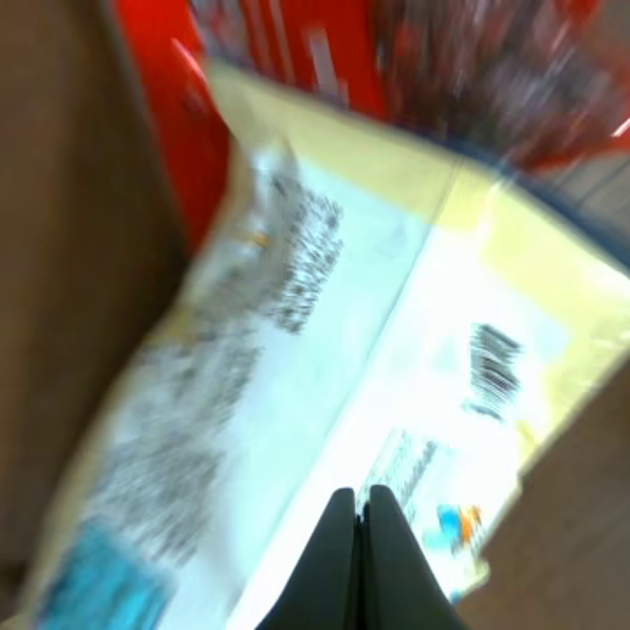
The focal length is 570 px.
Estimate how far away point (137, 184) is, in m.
0.188
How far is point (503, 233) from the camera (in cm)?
13.7
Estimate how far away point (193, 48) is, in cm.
16.8
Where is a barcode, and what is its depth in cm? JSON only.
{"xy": [496, 350], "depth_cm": 14.2}
